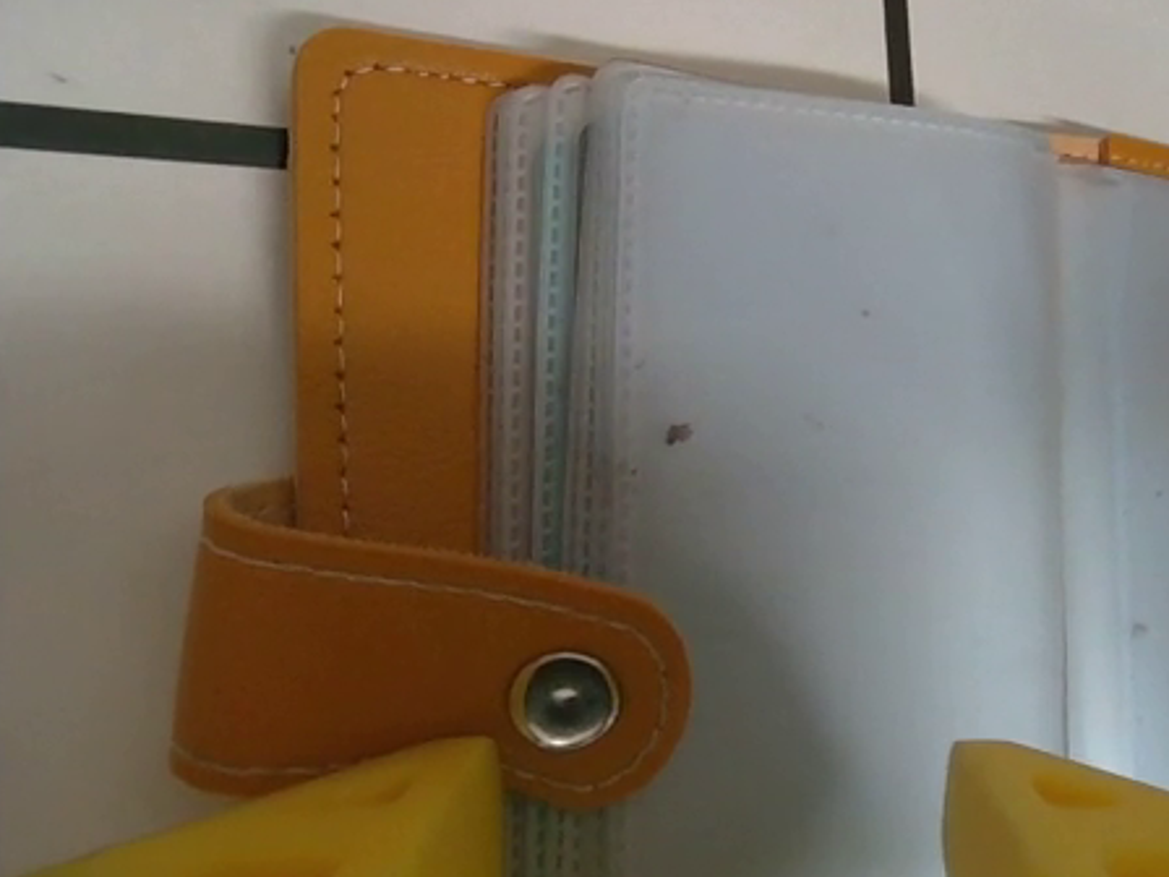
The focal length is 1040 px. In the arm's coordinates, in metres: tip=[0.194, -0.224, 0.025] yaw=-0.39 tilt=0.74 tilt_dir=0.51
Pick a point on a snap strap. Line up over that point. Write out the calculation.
Snap strap: pixel (444, 679)
Spot straight below the gripper: (693, 772)
Gap right in the image ~ -0.025 m
Gap up in the image ~ 0.011 m
Image right, in the arm's axes = (cos(yaw), sin(yaw)) = (cos(-0.39), sin(-0.39)) = (0.925, -0.380)
Image up, in the arm's axes = (-sin(yaw), cos(yaw)) = (0.380, 0.925)
Move = gap right * image right + gap up * image up = -0.025 * (0.925, -0.380) + 0.011 * (0.380, 0.925) = (-0.019, 0.020) m
Goal = tip + move = (0.194, -0.224) + (-0.019, 0.020) = (0.175, -0.204) m
Length of the move = sqrt((-0.019)**2 + 0.020**2) = 0.028 m
Already lined up (within 0.02 m)? 0.028 >= 0.02, so no
